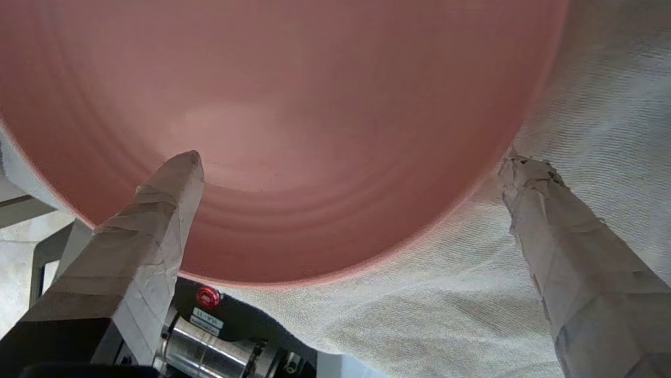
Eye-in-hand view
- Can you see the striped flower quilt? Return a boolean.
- false
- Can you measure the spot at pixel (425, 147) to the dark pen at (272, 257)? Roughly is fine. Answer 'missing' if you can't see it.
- missing
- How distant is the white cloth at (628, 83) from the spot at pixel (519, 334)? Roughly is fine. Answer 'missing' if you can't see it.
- Close to 97 millimetres.
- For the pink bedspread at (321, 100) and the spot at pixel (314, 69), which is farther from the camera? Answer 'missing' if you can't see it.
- missing
